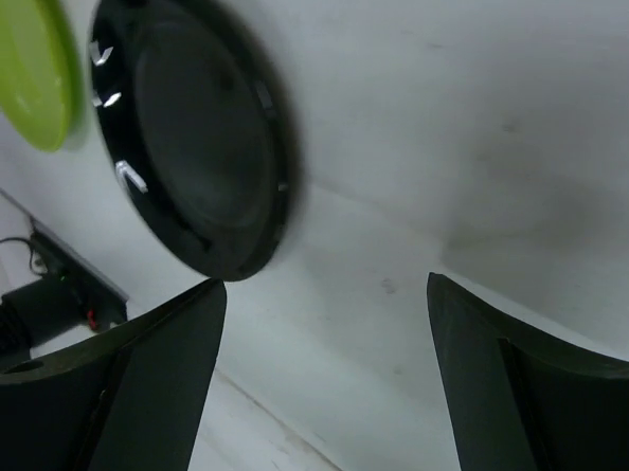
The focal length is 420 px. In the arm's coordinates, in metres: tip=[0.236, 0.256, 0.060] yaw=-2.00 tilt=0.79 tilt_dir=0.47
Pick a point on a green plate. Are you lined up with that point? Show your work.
Green plate: at (36, 88)
Going straight down, the gripper lands at: (379, 251)
Gap right in the image ~ -0.285 m
Gap up in the image ~ 0.055 m
Image right, in the arm's axes = (cos(yaw), sin(yaw)) = (cos(-2.00), sin(-2.00)) = (-0.416, -0.909)
Image up, in the arm's axes = (-sin(yaw), cos(yaw)) = (0.909, -0.416)
Move = gap right * image right + gap up * image up = -0.285 * (-0.416, -0.909) + 0.055 * (0.909, -0.416) = (0.169, 0.236) m
Goal = tip + move = (0.236, 0.256) + (0.169, 0.236) = (0.405, 0.492) m
Distance to move = sqrt(0.169**2 + 0.236**2) = 0.290 m
Lined up (within 0.02 m)? 0.290 >= 0.02, so no
